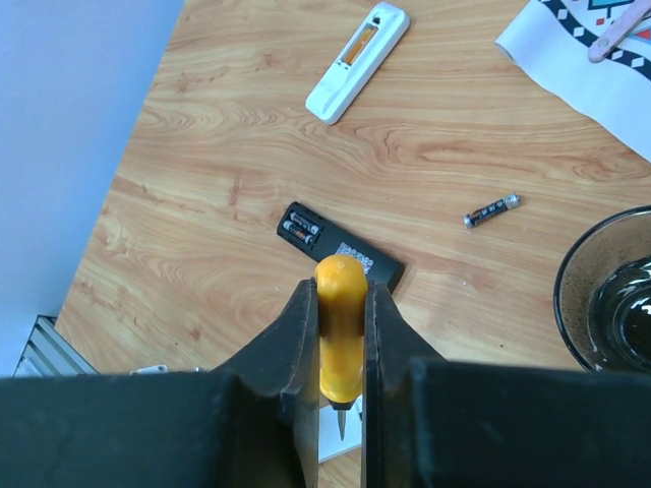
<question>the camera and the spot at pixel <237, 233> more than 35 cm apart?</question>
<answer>Yes.</answer>
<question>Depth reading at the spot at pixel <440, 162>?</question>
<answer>It's about 36.8 cm away.</answer>
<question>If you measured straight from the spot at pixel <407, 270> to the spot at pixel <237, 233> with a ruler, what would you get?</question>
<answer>22.4 cm or so.</answer>
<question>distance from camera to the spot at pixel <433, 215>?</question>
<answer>36.0 cm.</answer>
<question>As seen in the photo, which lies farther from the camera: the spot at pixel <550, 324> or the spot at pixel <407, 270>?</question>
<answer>The spot at pixel <407, 270> sits farther back.</answer>
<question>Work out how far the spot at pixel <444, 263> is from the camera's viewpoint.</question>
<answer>34.3 cm from the camera.</answer>
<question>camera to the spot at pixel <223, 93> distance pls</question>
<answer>About 60.1 cm.</answer>
